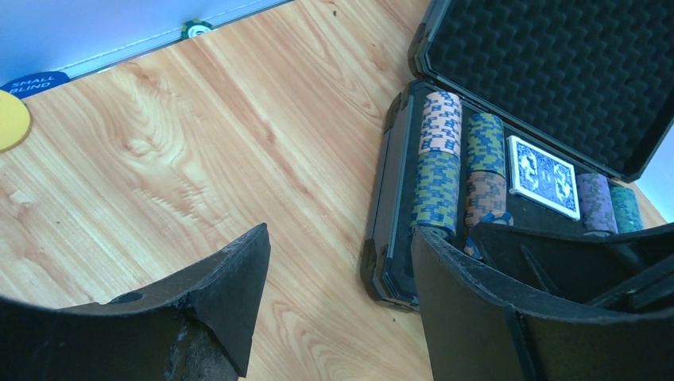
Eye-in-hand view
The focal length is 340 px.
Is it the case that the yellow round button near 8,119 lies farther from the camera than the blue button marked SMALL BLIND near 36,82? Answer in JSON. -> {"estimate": false}
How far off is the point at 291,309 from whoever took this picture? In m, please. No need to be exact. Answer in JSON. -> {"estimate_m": 0.26}
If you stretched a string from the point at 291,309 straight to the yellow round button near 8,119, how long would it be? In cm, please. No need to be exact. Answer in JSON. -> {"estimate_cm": 23}
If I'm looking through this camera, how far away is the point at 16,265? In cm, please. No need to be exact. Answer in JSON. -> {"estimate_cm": 20}
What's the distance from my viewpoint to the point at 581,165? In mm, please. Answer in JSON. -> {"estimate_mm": 390}
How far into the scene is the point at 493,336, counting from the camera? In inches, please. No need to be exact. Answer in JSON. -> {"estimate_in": 3}
